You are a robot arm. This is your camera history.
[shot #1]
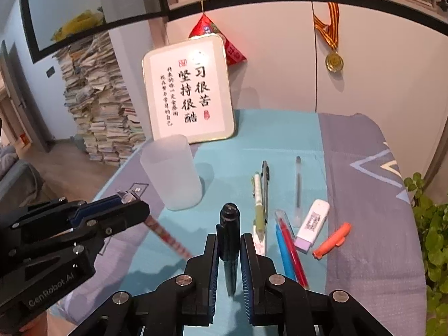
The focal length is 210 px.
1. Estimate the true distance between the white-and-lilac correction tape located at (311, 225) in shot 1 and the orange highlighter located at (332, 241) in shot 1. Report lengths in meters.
0.033 m
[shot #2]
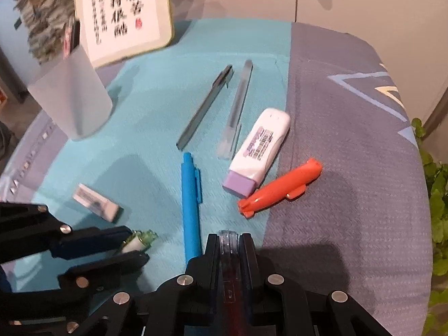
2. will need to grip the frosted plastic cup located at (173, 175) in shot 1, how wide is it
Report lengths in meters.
0.069 m
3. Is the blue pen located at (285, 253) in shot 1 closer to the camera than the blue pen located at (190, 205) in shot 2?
nope
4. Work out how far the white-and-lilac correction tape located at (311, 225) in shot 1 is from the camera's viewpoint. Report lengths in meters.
0.245 m
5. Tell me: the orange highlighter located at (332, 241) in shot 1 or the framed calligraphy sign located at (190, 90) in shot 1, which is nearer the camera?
the orange highlighter
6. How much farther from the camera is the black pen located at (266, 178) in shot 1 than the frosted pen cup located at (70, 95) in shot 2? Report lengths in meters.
0.184 m
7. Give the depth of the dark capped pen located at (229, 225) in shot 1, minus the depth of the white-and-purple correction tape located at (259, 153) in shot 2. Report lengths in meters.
-0.040 m
